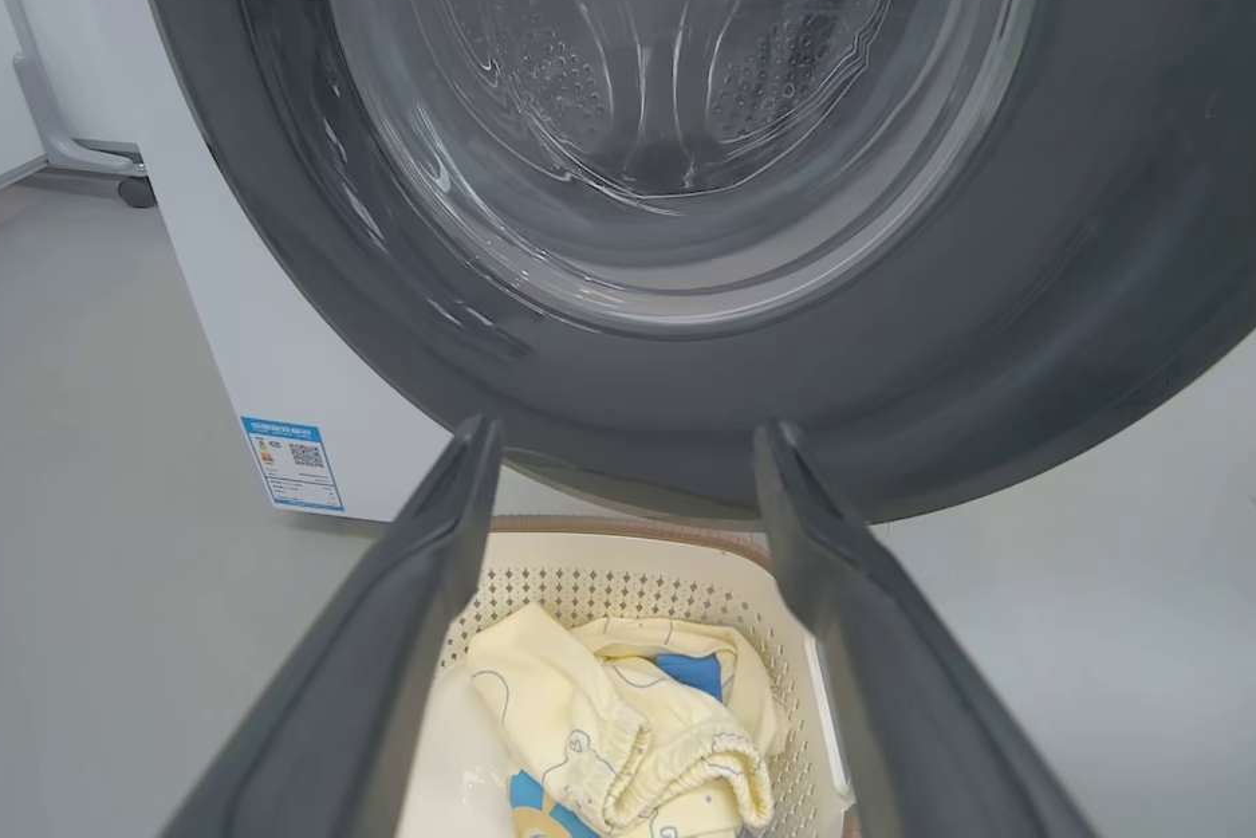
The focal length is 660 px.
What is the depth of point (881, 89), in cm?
33.9
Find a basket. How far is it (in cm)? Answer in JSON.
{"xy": [599, 567], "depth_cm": 47.1}
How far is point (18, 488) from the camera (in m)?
0.609
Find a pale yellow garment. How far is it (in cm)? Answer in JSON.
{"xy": [641, 752], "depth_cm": 36.3}
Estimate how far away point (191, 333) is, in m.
0.812
